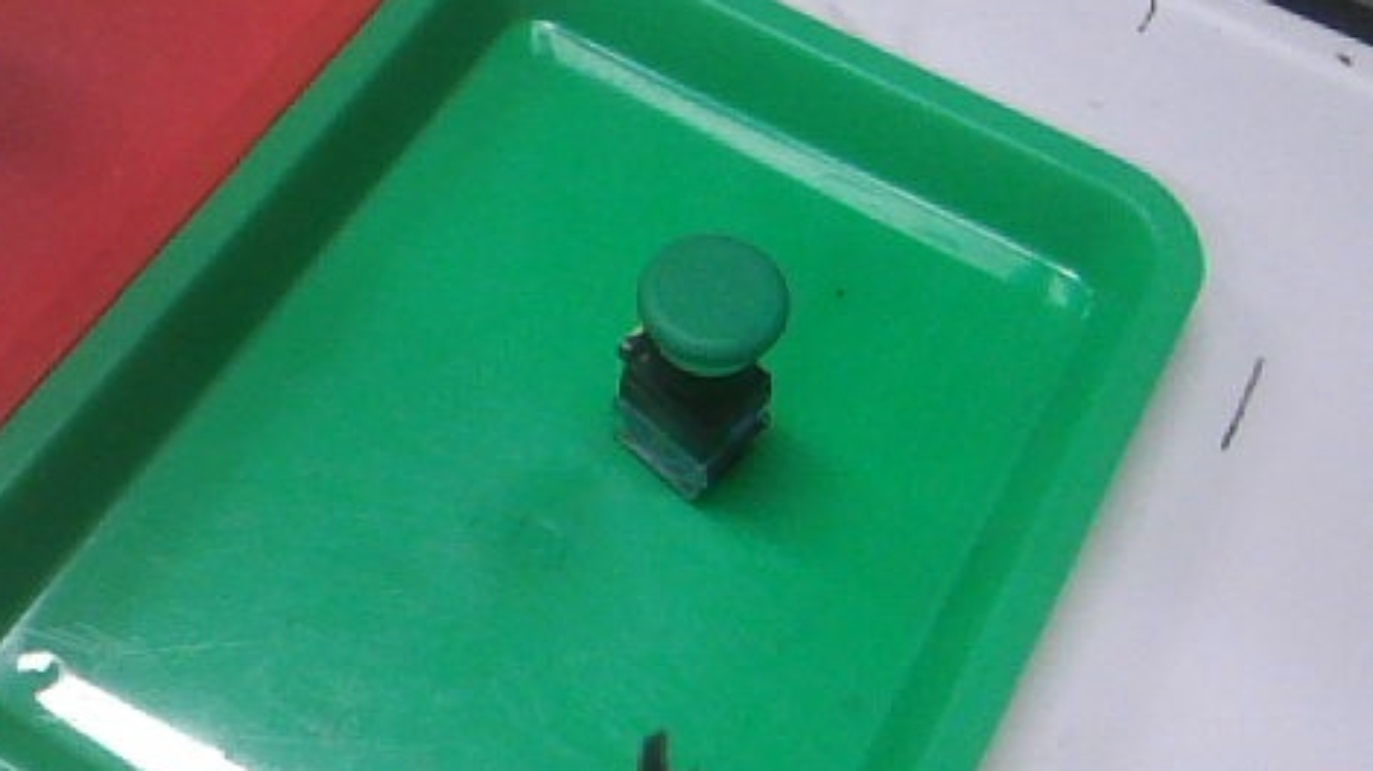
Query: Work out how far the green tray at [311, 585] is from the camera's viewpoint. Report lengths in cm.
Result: 39.1 cm
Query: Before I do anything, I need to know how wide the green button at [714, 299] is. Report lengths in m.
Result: 0.036 m
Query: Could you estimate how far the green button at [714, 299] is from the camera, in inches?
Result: 13.9 in
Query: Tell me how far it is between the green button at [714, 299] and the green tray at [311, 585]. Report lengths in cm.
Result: 13.4 cm
